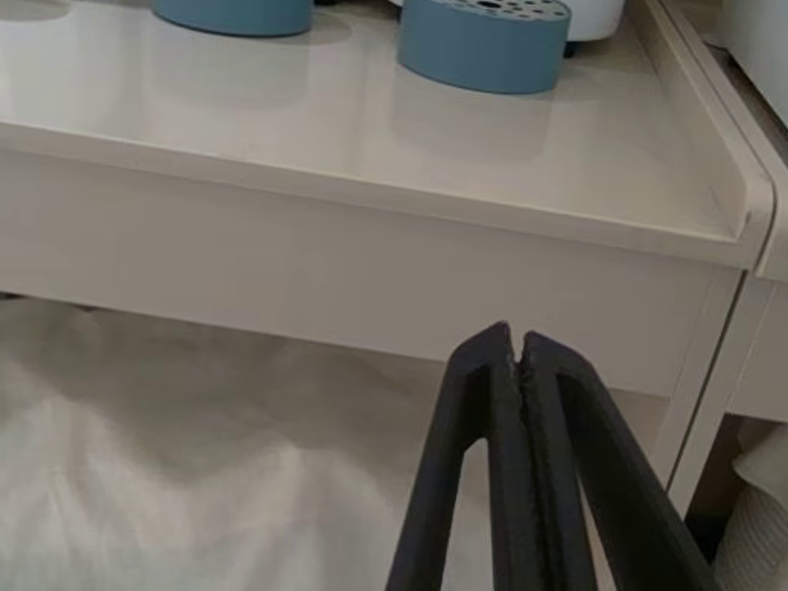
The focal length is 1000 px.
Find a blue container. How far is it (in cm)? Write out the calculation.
Position in the image: (481, 37)
Opposite edges: (401, 19), (564, 51)
Apparent size = sqrt((564 - 401)^2 + (51 - 19)^2) = 166 px
Actual size: about 11.3 cm
Distance from the camera = focal length * actual size / apparent size = 1000 * 11.3 / 166 = 68.1 cm
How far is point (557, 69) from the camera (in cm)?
69.5
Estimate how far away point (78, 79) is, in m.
0.575
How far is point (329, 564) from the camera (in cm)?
77.8
